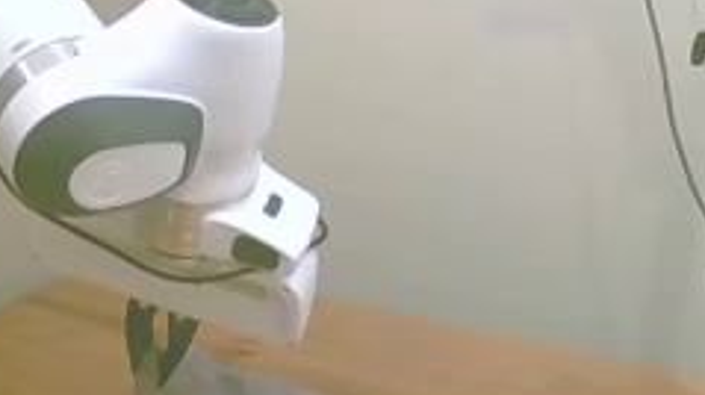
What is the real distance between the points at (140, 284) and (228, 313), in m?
0.064
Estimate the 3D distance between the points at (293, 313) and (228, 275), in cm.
5.0
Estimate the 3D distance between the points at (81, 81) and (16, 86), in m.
0.038
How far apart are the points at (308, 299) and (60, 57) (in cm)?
24.1
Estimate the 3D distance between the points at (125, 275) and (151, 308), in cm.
3.7
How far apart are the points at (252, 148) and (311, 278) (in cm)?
11.1
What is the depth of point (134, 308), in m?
0.822
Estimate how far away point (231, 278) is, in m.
0.774
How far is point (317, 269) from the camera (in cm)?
77.9
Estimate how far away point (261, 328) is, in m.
0.788
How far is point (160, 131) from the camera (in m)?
0.636
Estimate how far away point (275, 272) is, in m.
0.738
